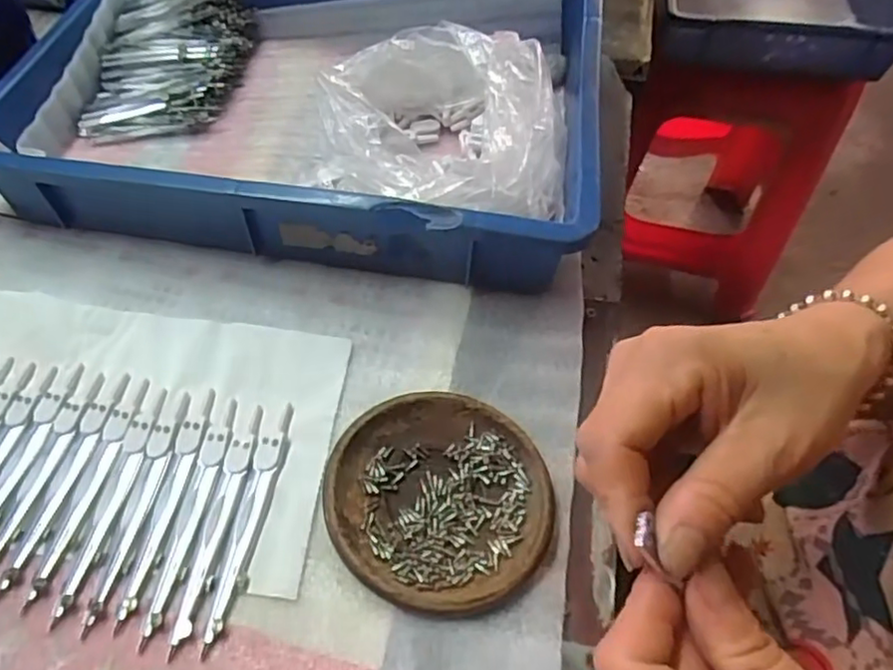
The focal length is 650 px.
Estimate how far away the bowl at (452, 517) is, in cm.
34.0
